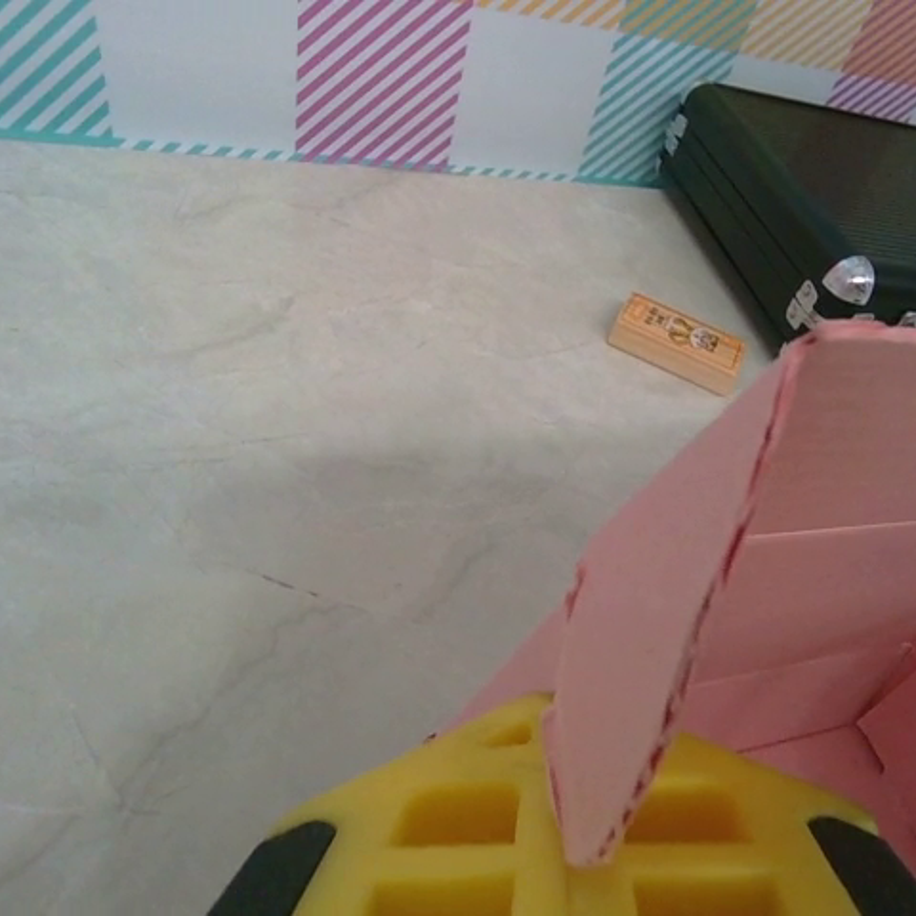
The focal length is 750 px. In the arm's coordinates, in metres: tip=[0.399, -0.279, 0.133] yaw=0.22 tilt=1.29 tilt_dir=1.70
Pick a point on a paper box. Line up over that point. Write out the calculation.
Paper box: at (909, 562)
Where the gripper would land: (568, 743)
Error right in the picture ≈ 0.056 m
Error up in the picture ≈ 0.034 m
Picture right, in the arm's axes = (cos(yaw), sin(yaw)) = (cos(0.22), sin(0.22)) = (0.976, 0.218)
Picture up, in the arm's axes = (-sin(yaw), cos(yaw)) = (-0.218, 0.976)
Move = error right × picture right + error up × picture up = 0.056 × (0.976, 0.218) + 0.034 × (-0.218, 0.976) = (0.047, 0.045) m
New position = tip + move = (0.399, -0.279) + (0.047, 0.045) = (0.446, -0.234) m
Distance to move = √(0.047² + 0.045²) = 0.065 m
Lined up before moving (within 0.02 m)? 0.065 ≥ 0.02, so no
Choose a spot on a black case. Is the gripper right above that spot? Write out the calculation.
Black case: at (846, 214)
Where the gripper would land: (568, 743)
Error right in the picture ≈ 0.151 m
Error up in the picture ≈ 0.300 m
Picture right, in the arm's axes = (cos(yaw), sin(yaw)) = (cos(0.22), sin(0.22)) = (0.976, 0.218)
Picture up, in the arm's axes = (-sin(yaw), cos(yaw)) = (-0.218, 0.976)
Move = error right × picture right + error up × picture up = 0.151 × (0.976, 0.218) + 0.300 × (-0.218, 0.976) = (0.082, 0.326) m
New position = tip + move = (0.399, -0.279) + (0.082, 0.326) = (0.481, 0.047) m
Distance to move = √(0.082² + 0.326²) = 0.336 m
Lined up (within 0.02 m)? 0.336 ≥ 0.02, so no
